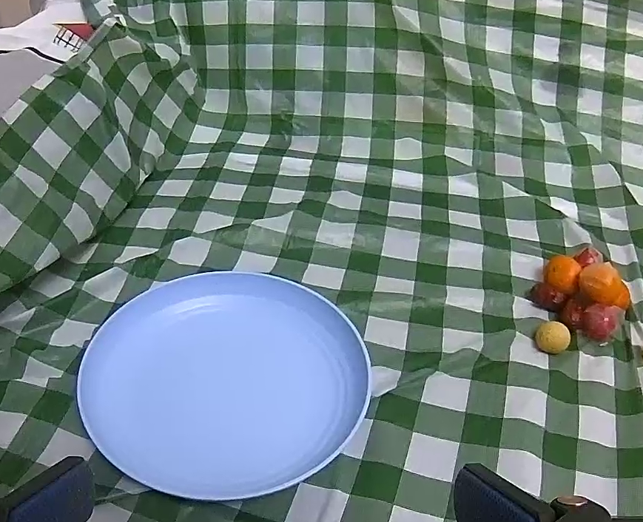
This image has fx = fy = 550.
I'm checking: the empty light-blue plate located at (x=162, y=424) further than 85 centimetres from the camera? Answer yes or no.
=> no
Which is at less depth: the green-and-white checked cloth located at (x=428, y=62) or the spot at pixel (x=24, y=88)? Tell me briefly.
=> the spot at pixel (x=24, y=88)
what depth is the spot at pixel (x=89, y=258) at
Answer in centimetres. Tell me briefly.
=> The spot at pixel (x=89, y=258) sits about 48 centimetres away.
